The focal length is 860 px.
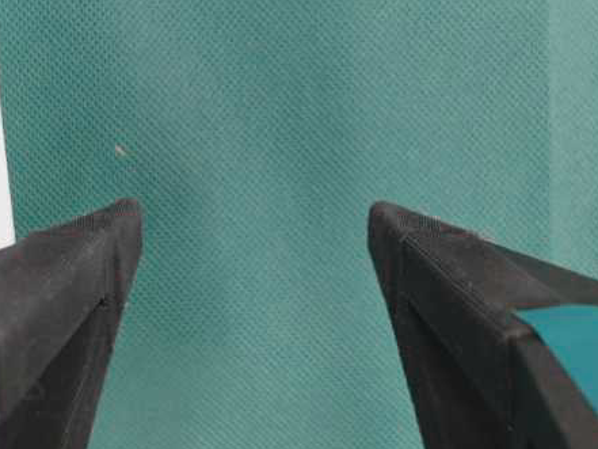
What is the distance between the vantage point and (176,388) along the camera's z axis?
21.4cm

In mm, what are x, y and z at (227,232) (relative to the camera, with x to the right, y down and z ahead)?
(-18, 2, 210)

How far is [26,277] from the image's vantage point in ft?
0.387

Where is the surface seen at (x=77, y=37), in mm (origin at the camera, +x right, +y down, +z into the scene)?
(-53, -45, 202)

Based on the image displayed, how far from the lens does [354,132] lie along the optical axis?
0.690 ft

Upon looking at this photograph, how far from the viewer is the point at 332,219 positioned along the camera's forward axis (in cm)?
21.2

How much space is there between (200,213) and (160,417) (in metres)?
0.052

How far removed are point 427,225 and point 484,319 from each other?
4.5 cm

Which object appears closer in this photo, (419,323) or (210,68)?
(419,323)

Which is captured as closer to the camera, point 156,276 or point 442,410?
point 442,410

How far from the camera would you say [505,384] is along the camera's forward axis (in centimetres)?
10.0

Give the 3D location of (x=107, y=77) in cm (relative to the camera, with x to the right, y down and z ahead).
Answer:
(-4.6, -3.5, 20.4)

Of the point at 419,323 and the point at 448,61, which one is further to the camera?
the point at 448,61

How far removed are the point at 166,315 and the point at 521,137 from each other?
97 mm

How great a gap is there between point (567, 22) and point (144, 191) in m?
0.110

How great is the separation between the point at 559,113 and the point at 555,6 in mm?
26

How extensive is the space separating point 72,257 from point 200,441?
0.328 ft

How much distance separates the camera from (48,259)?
126mm

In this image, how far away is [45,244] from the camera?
13.2 centimetres

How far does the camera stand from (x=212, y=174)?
20.8 centimetres

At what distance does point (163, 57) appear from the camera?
20.4 cm
